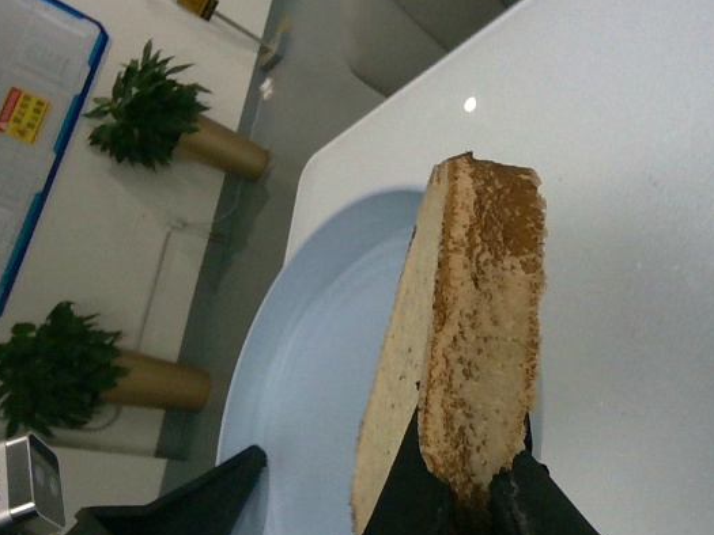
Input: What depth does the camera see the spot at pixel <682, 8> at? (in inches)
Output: 17.4 in
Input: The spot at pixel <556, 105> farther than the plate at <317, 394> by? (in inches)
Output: 9.9 in
